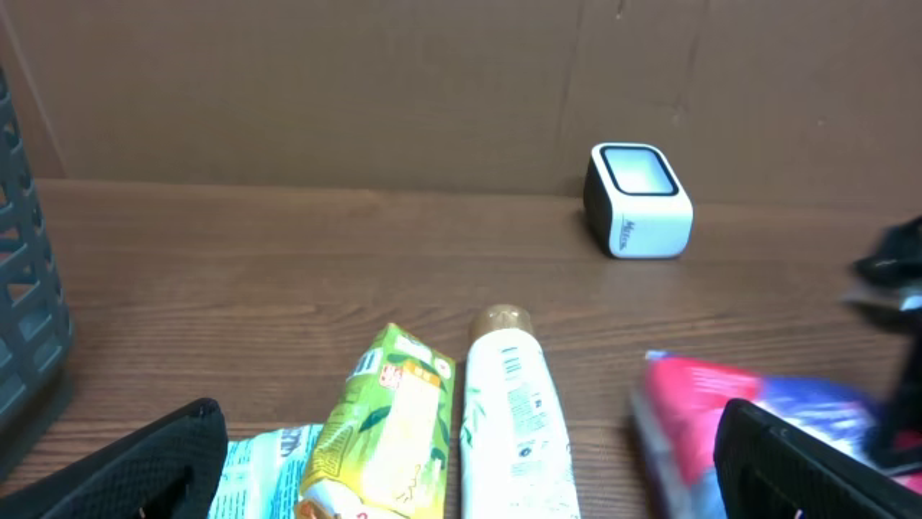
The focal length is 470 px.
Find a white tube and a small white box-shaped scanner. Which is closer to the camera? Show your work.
White tube: pixel (516, 466), depth ≈ 23.4 cm
Small white box-shaped scanner: pixel (636, 199), depth ≈ 47.9 cm
Comparison: 23.4 < 47.9
Answer: white tube
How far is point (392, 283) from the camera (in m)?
0.435
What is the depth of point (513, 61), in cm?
55.5
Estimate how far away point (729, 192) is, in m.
0.645
